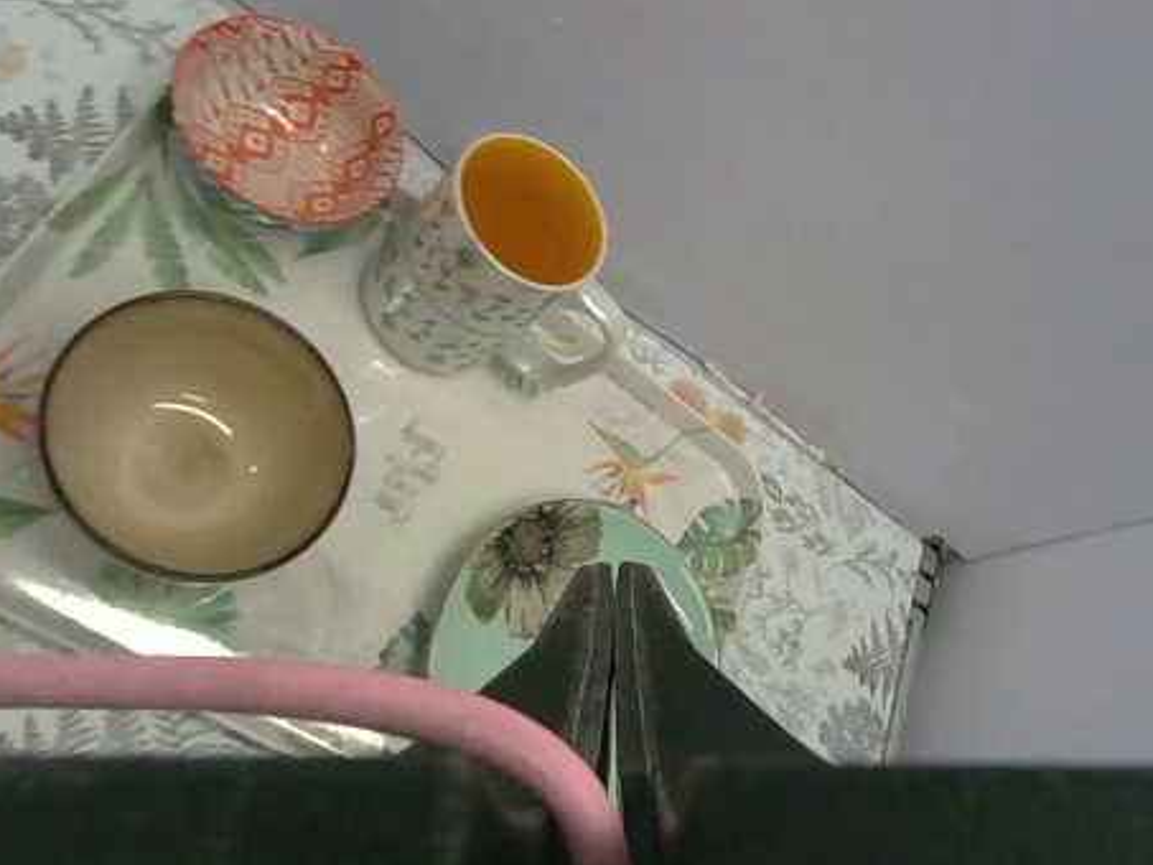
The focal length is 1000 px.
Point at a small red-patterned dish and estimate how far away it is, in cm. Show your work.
Pixel: (286, 125)
Opposite edges: (287, 21), (287, 225)
Apparent size = 225 - 21 = 204 px
Actual size: about 10.6 cm
Depth = focal length * actual size / apparent size = 1000 * 10.6 / 204 = 52.0 cm
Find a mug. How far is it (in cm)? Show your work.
Pixel: (484, 278)
Opposite edges: (420, 201), (598, 368)
Apparent size = sqrt((598 - 420)^2 + (368 - 201)^2) = 244 px
Actual size: about 12.7 cm
Depth = focal length * actual size / apparent size = 1000 * 12.7 / 244 = 52.0 cm
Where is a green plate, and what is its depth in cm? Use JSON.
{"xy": [512, 578], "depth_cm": 56.3}
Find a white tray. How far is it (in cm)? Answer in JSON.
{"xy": [456, 451], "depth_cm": 57.3}
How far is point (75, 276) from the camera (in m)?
0.48
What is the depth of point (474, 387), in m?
0.59
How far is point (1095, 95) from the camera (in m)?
0.48
